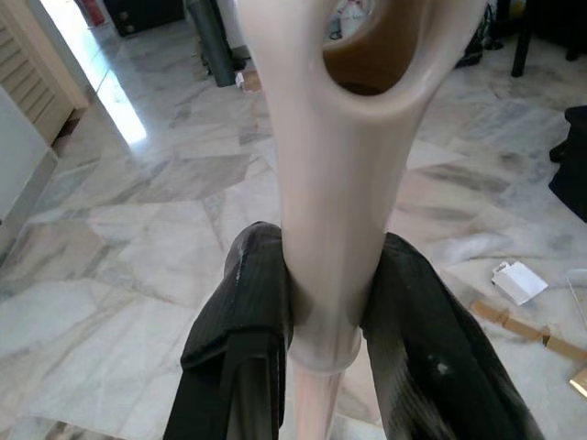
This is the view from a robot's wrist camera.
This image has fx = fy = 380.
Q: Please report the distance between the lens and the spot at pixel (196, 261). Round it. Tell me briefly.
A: Seen from the camera, the spot at pixel (196, 261) lies at a depth of 117 centimetres.
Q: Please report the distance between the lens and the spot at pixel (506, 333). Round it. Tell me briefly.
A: Seen from the camera, the spot at pixel (506, 333) lies at a depth of 83 centimetres.
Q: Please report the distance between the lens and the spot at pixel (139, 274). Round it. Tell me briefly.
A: Seen from the camera, the spot at pixel (139, 274) lies at a depth of 118 centimetres.
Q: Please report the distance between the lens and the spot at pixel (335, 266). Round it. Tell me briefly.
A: Seen from the camera, the spot at pixel (335, 266) lies at a depth of 7 centimetres.
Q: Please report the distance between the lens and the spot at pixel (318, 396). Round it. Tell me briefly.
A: Seen from the camera, the spot at pixel (318, 396) lies at a depth of 13 centimetres.
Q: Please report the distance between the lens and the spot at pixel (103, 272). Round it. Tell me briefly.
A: Seen from the camera, the spot at pixel (103, 272) lies at a depth of 122 centimetres.
